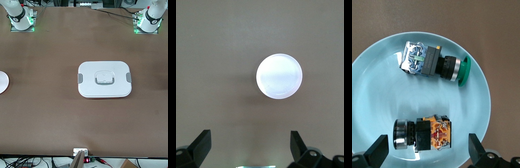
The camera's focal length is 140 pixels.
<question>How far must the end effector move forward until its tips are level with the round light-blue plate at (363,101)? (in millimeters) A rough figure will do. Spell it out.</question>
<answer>thirteen millimetres</answer>
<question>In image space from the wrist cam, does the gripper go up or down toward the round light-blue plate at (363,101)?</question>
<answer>up</answer>
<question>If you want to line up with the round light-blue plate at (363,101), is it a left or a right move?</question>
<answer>left</answer>
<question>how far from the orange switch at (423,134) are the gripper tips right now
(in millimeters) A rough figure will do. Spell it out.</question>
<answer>thirteen millimetres</answer>
